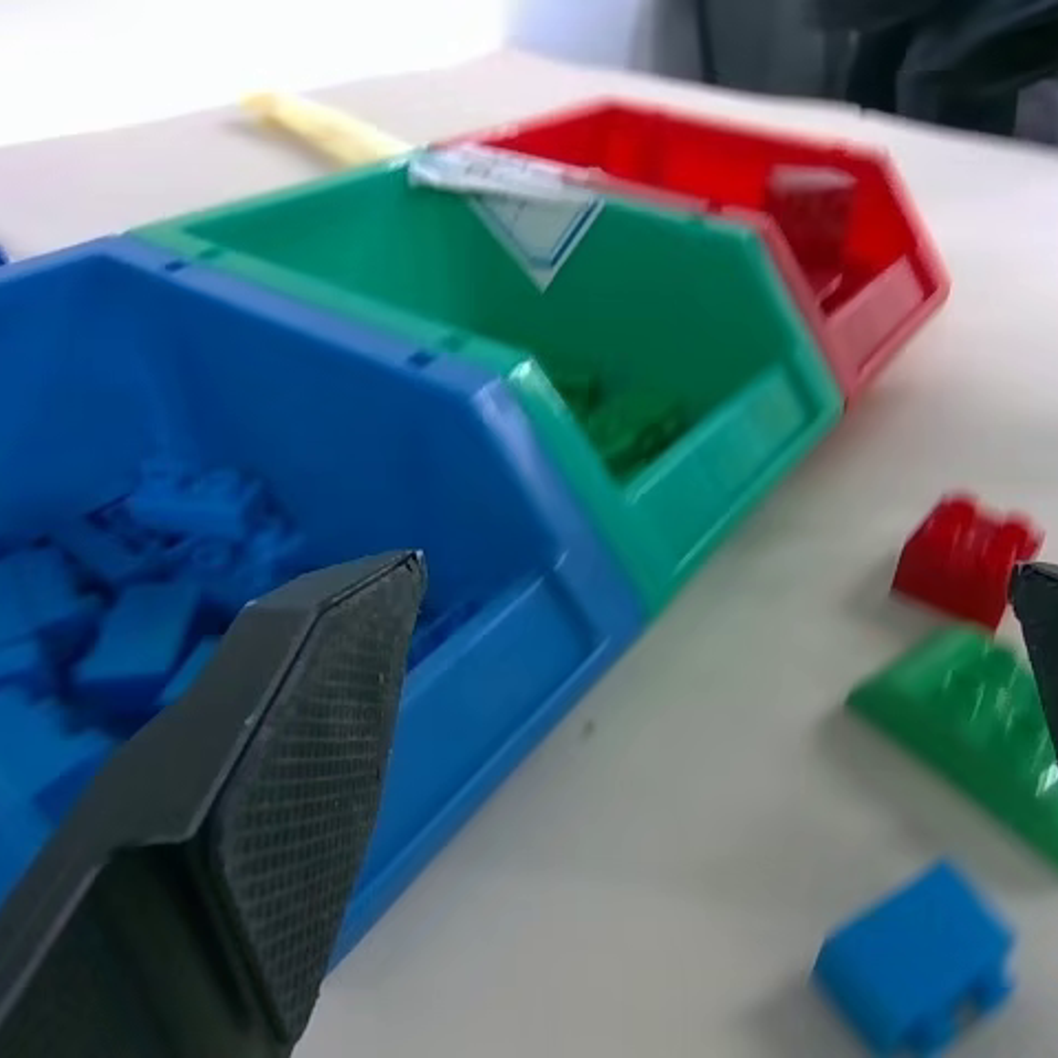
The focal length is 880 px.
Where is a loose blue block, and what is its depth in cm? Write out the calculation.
Pixel: (911, 959)
Edge pixels: (848, 1021), (991, 910)
Size in pixels = sqrt((991 - 848)^2 + (1021 - 910)^2) = 181 px
True size ≈ 3.4 cm
Depth = focal length * true size / size in pixels = 880 * 3.4 / 181 = 16.5 cm
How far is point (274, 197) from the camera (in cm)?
27.9
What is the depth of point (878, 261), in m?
0.370
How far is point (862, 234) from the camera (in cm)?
37.0
